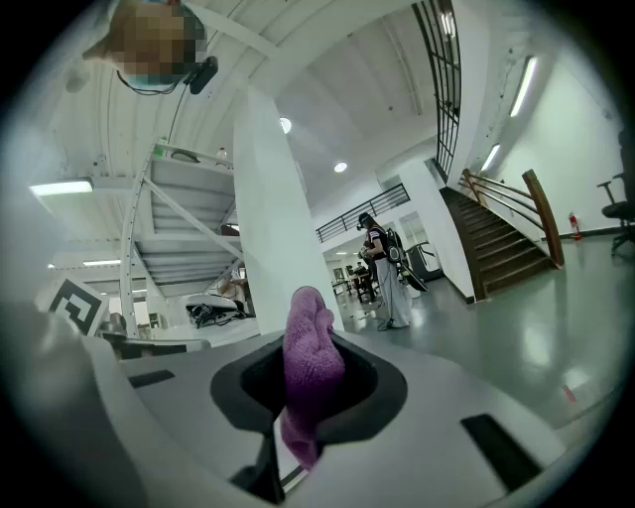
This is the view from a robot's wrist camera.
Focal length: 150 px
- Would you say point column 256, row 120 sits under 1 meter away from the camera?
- Yes
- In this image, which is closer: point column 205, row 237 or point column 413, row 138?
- Point column 205, row 237
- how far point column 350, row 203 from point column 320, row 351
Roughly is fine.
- Roughly 6.96 meters
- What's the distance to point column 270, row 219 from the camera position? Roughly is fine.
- Roughly 0.49 meters
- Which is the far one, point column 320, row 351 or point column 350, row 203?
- Point column 350, row 203
